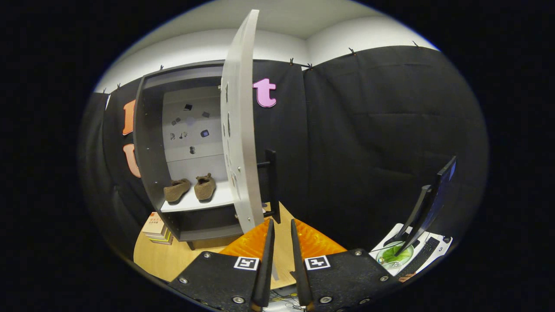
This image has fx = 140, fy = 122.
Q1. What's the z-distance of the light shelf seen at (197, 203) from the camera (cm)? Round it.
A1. 48 centimetres

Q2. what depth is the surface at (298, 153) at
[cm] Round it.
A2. 113 centimetres

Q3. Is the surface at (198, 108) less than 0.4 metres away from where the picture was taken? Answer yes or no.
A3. no

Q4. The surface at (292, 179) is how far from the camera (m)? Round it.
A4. 1.15 metres

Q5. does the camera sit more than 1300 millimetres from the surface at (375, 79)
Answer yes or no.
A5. no

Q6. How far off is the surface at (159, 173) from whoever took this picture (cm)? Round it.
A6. 47 centimetres

